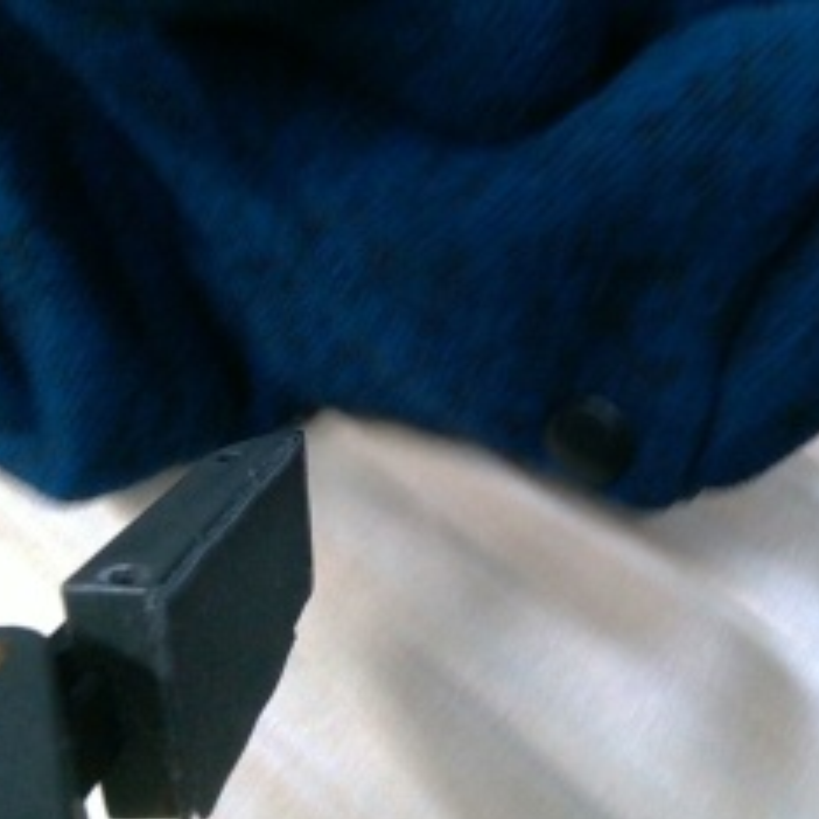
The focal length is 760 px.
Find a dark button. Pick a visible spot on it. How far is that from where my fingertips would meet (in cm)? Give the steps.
Where the fingertips would meet: pixel (580, 464), depth ≈ 11.2 cm
Dark button: pixel (589, 435), depth ≈ 10.2 cm
Ahead = object depth - fingertip depth = 10.2 - 11.2 = -1.0 cm
Right of the fingertips ≈ 0.0 cm
Down from the fingertips ≈ -0.4 cm
Total distance = √(ahead² + right² + down²) = √((-1.0)² + 0.0² + (-0.4)²) = 1.1 cm
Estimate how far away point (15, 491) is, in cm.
12.9
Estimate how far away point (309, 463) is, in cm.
13.4
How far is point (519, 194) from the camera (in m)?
0.090
